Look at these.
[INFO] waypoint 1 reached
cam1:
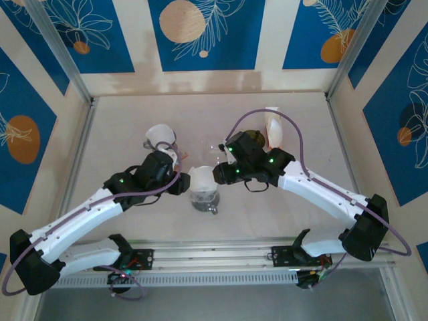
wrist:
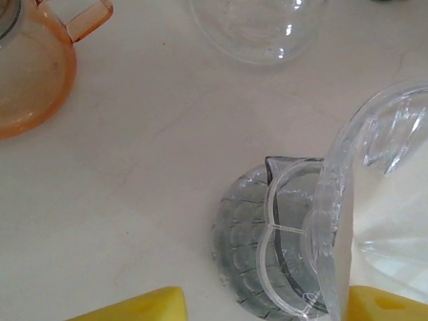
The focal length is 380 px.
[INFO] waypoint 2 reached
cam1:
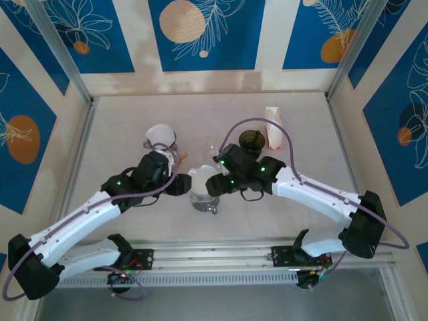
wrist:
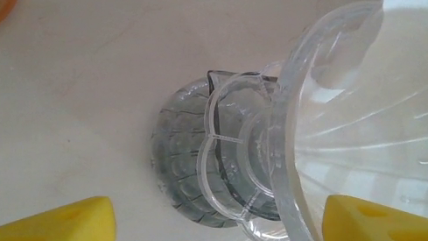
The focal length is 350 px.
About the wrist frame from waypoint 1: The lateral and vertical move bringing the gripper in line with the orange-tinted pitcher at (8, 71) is 16.7 centimetres left and 2.2 centimetres up.
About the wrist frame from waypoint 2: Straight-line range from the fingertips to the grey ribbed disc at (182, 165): 12.9 centimetres.
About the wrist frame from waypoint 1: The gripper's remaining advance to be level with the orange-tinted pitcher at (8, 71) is 17.7 centimetres.
